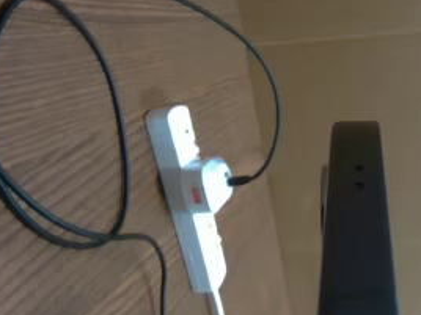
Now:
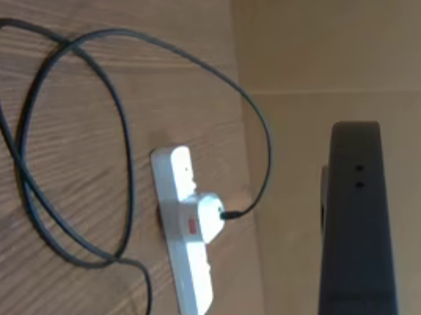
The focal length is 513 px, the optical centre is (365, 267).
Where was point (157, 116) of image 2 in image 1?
[150, 72]
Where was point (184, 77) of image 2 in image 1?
[179, 27]
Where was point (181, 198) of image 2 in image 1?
[183, 164]
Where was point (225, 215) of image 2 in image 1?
[233, 181]
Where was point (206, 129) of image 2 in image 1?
[208, 85]
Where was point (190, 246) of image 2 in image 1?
[197, 217]
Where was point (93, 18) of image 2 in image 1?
out of view
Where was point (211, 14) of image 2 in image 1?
out of view
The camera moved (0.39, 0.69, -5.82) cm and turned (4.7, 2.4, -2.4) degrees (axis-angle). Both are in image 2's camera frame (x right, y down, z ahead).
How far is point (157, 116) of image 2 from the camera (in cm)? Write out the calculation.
Match in image 1: (150, 72)
Lens distortion: small
With the camera's turn undone = (150, 72) rotated by (-4.7, -2.4, 2.4) degrees = (138, 107)
Parallax in x = 138 − 157 = -19 px
Pixels from centre = 138 − 365 = -227 px
Depth = (focal length × move right − pixels from centre × move ahead) ÷ parallax = (513 × 0.39 − (-227) × (-5.82)) ÷ (-19) = (200.07 − 1321.14) ÷ (-19) = -1121.07 ÷ (-19) = 59.0 cm
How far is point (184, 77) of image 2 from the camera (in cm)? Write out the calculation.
Match in image 1: (179, 27)
Lens distortion: small
With the camera's turn undone = (179, 27) rotated by (-4.7, -2.4, 2.4) degrees = (170, 65)
Parallax in x = 170 − 184 = -14 px
Pixels from centre = 170 − 365 = -195 px
Depth = (focal length × move right − pixels from centre × move ahead) ÷ parallax = (513 × 0.39 − (-195) × (-5.82)) ÷ (-14) = (200.07 − 1134.9) ÷ (-14) = -934.83 ÷ (-14) = 66.8 cm
